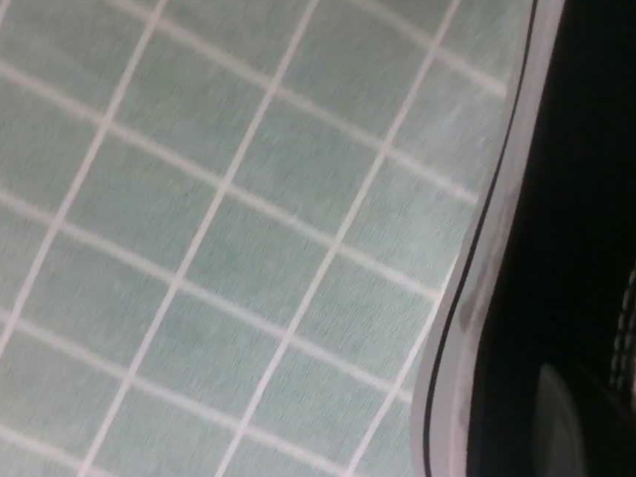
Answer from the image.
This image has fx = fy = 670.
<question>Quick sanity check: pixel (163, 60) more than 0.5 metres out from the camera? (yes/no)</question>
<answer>No</answer>
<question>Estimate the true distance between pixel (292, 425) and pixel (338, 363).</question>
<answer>~0.030 metres</answer>
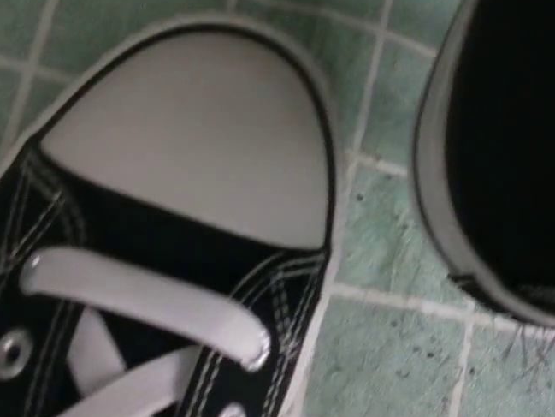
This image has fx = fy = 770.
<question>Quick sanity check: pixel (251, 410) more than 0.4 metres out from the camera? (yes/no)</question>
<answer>No</answer>
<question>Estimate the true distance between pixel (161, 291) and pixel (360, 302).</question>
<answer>~0.081 metres</answer>
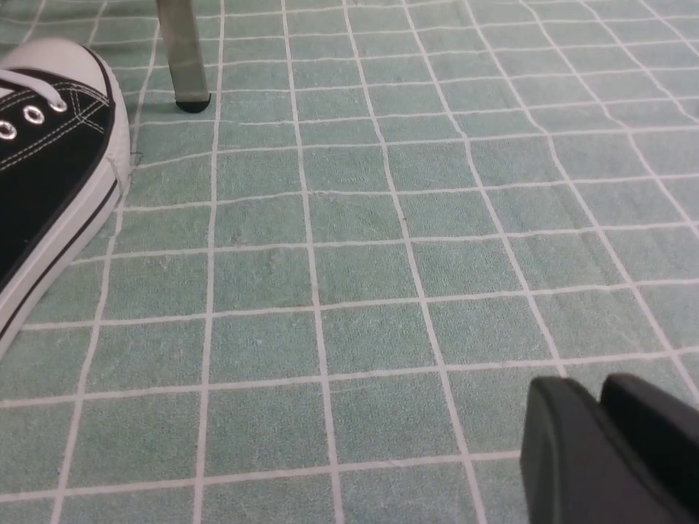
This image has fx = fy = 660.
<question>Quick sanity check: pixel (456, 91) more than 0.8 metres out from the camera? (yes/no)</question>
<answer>No</answer>
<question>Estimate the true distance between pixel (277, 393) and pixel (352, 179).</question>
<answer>~0.148 metres</answer>
